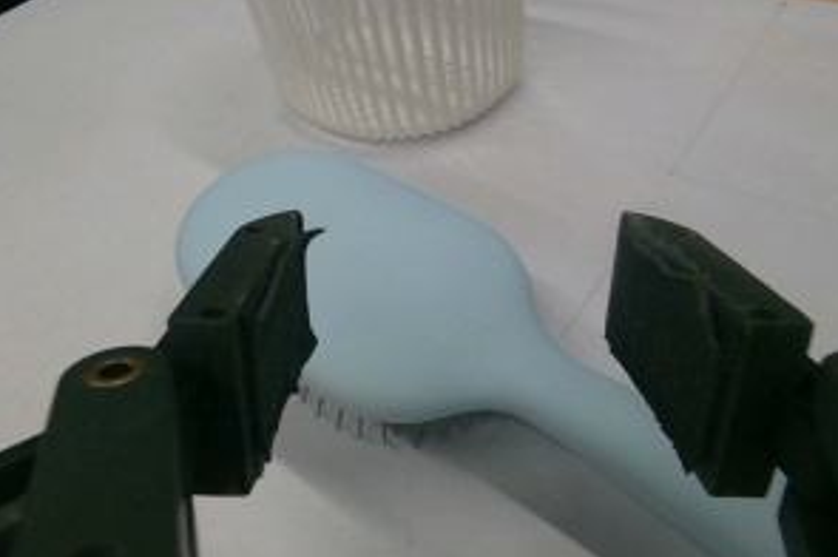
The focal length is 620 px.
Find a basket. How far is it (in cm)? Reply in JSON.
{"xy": [379, 18], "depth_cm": 22.4}
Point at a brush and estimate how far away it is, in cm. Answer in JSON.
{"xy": [421, 288], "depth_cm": 16.6}
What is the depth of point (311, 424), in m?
0.186
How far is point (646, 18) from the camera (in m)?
0.310
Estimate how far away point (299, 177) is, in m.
0.201
